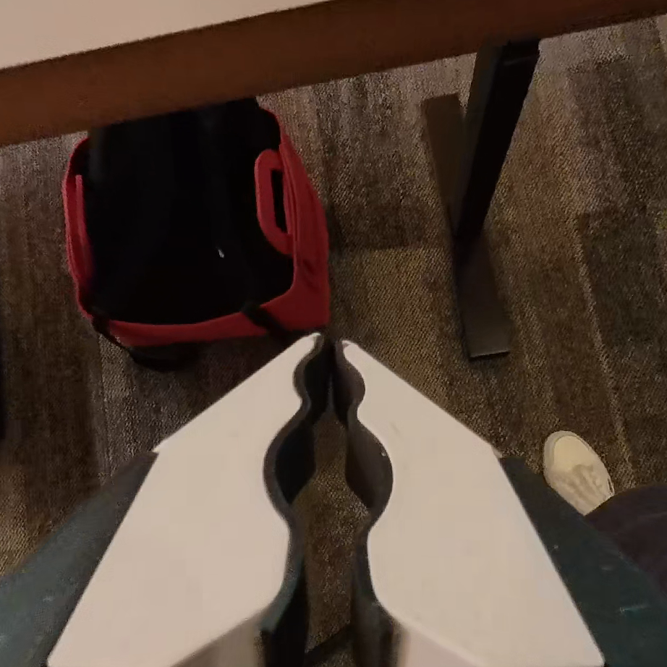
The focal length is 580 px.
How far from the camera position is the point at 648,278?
3.773 feet

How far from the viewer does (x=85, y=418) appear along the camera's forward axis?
3.916ft

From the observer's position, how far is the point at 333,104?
1333 mm

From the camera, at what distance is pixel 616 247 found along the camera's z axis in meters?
1.175

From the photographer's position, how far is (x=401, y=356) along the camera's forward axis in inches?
45.89

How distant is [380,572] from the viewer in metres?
0.073

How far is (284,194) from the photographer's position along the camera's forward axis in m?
0.997

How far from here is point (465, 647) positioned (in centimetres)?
6.2

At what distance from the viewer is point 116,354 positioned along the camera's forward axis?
1.226 m
